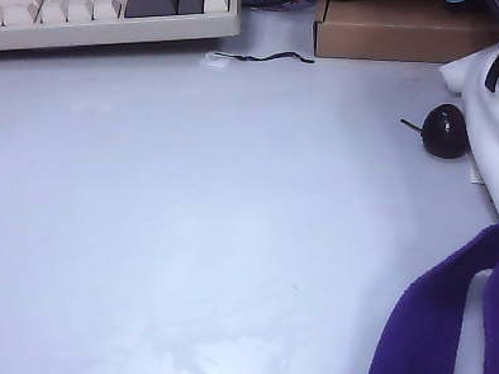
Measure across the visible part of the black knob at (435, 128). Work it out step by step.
True size ≈ 3.0 cm
Edges: (429, 111), (447, 159)
Size in pixels = √((447 − 429)² + (159 − 111)²) = 51 px
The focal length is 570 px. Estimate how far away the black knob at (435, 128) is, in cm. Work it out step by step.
Distance = focal length × true size ÷ size in pixels = 570 × 3.0 ÷ 51 = 33.5 cm
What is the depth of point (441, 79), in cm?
41.1
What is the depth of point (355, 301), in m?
0.273
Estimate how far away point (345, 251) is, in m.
0.296
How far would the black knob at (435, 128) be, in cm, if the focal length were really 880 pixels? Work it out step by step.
Distance = focal length × true size ÷ size in pixels = 880 × 3.0 ÷ 51 = 51.8 cm
